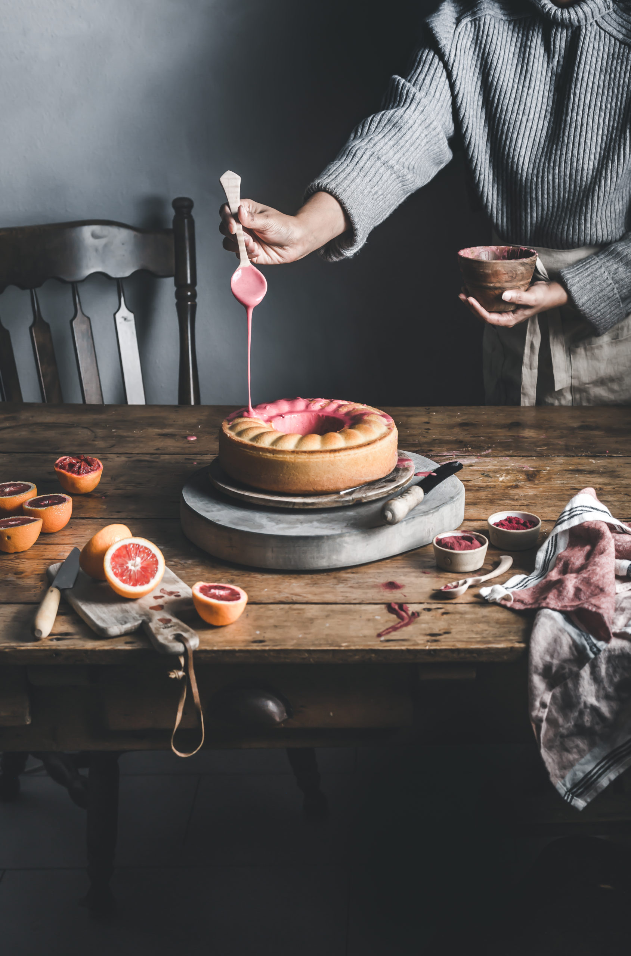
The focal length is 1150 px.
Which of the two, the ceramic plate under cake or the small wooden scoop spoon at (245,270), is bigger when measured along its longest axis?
ceramic plate under cake
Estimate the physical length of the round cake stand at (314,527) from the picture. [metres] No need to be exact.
0.4
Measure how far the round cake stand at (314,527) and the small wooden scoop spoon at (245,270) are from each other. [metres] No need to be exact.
0.4
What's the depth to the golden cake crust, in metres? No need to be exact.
1.5
